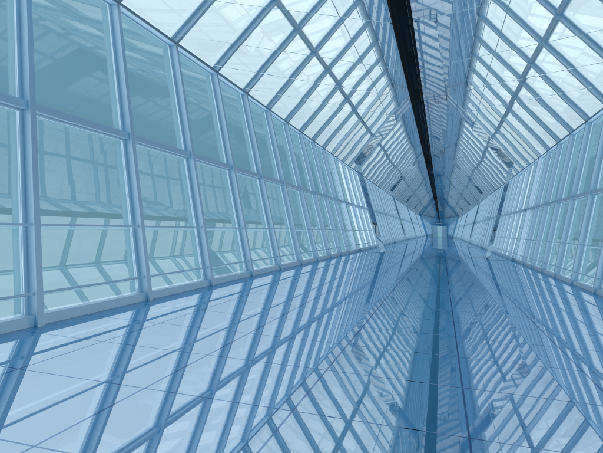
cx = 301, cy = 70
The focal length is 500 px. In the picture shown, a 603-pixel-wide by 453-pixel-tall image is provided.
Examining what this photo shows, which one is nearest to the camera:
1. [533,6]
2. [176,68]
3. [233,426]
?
[233,426]

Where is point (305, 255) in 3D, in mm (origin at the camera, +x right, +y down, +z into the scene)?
(248, 10347, 27958)

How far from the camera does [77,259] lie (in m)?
40.3

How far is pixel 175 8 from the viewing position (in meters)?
7.89

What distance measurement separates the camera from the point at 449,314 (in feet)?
22.3

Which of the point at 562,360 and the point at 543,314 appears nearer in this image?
the point at 562,360

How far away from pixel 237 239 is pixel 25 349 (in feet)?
86.8

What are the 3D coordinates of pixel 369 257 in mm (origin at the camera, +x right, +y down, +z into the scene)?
(2601, 7123, 19063)

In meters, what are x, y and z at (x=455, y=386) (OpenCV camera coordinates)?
(1.13, 2.30, 3.65)

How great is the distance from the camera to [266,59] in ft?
31.6

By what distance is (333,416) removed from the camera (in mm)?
2941

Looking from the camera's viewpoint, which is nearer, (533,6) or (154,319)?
(154,319)

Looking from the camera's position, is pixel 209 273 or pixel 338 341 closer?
pixel 338 341

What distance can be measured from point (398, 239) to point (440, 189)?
12.0 m

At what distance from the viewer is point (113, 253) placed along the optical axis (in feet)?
125

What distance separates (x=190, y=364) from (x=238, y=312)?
2369mm

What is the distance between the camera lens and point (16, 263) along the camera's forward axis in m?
43.0

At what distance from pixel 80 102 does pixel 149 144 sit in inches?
1667

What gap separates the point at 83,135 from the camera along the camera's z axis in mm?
44570

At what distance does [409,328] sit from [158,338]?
283 cm

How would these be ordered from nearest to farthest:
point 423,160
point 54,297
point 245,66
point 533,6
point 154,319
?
point 154,319 < point 533,6 < point 245,66 < point 423,160 < point 54,297

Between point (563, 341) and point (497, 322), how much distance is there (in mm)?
1079

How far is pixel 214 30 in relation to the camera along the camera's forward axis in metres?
8.59
